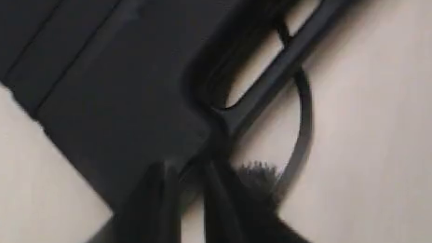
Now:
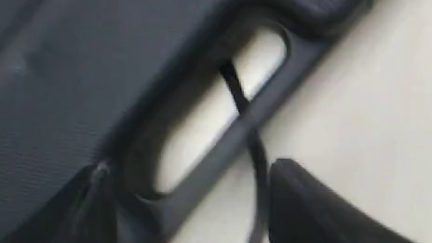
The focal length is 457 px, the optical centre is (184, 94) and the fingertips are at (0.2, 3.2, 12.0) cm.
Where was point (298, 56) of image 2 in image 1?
[330, 3]
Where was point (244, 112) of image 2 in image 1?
[288, 45]
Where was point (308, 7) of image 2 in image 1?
out of view
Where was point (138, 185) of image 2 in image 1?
[214, 104]
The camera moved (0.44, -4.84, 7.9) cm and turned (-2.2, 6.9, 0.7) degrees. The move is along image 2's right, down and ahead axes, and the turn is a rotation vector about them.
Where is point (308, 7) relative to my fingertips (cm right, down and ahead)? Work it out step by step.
In image 1: out of view, so can't triangulate
Depth by eye ≈ 18.1 cm
Right of the camera = (x - centre x) · depth / focal length = (308 - 184) · 18.1 / 457 = 4.9 cm
Down from the camera = (y - centre y) · depth / focal length = (7 - 94) · 18.1 / 457 = -3.4 cm
Offset = (right, down, depth) - fingertips = (4.9, -3.4, 18.1) - (0.2, 3.2, 12.0) = (4.7, -6.6, 6.1) cm
Between the fingers? no
